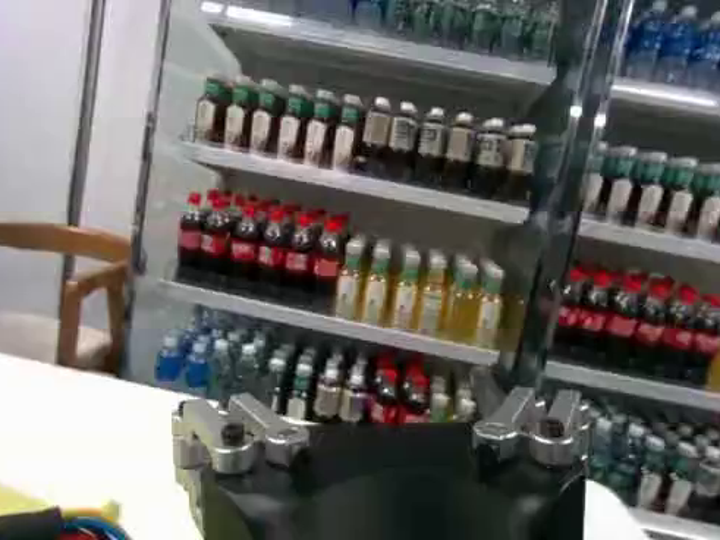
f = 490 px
How much distance separates the camera from the point at (x=714, y=96)?
a: 7.6 ft b: 1.9 ft c: 3.8 ft
Answer:
c: 3.8 ft
Where along the depth axis is the point at (x=76, y=191), counting from the camera?
a: 1.7 ft b: 3.2 ft c: 6.1 ft d: 0.9 ft
Answer:
c: 6.1 ft
Could you work out the distance between the point at (x=76, y=191) and the point at (x=714, y=96)?
a: 3.4 ft b: 1.7 ft c: 13.6 ft d: 6.8 ft
Answer:
d: 6.8 ft
